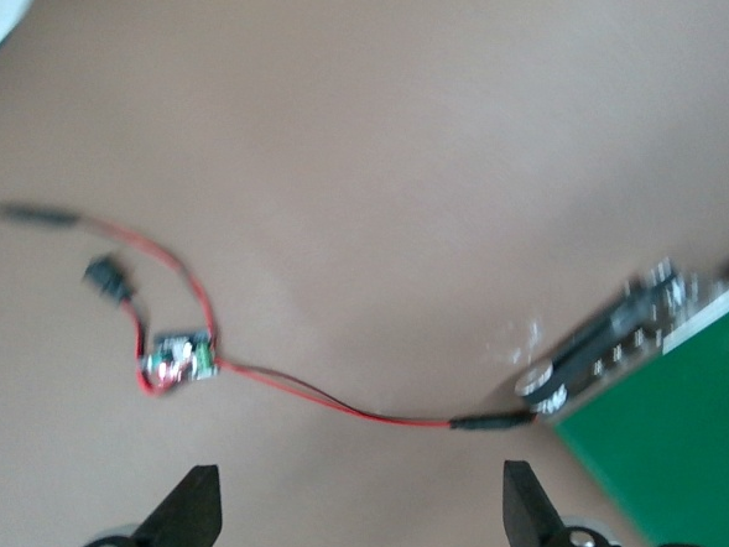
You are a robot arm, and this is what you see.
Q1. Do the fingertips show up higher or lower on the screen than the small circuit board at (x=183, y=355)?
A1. lower

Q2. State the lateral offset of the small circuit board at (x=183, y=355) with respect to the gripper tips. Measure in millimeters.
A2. 154 left

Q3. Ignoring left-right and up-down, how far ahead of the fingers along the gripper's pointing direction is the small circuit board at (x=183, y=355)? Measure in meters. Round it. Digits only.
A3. 0.21

